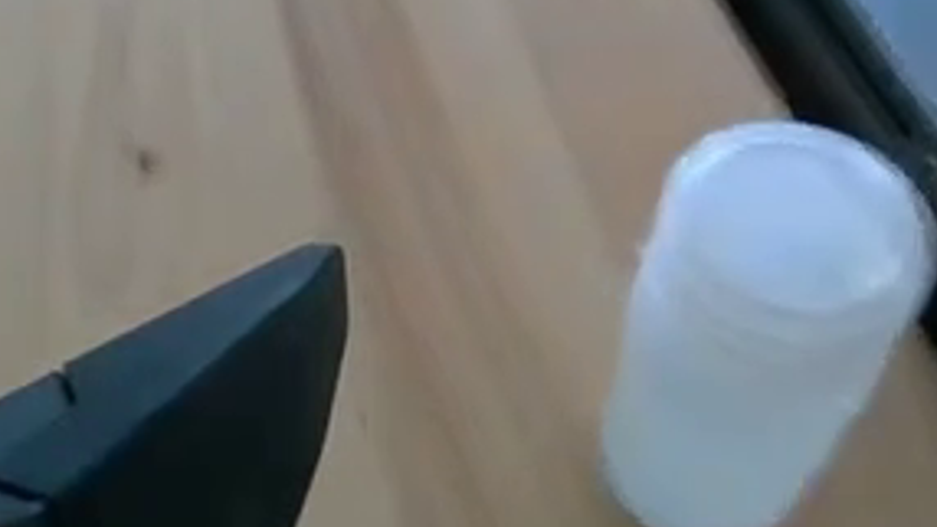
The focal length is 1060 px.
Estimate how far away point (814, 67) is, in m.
0.232
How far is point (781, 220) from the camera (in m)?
0.124
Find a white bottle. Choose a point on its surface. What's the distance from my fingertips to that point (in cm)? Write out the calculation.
Where the fingertips would meet: pixel (684, 307), depth ~ 11.0 cm
White bottle: pixel (758, 325), depth ~ 11.9 cm
Ahead = object depth - fingertip depth = 11.9 - 11.0 = 0.9 cm
Right of the fingertips ~ 0.9 cm
Down from the fingertips ~ 0.4 cm
Distance = sqrt(ahead**2 + right**2 + down**2) = sqrt(0.9**2 + 0.9**2 + 0.4**2) = 1.3 cm
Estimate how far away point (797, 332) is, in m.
0.117
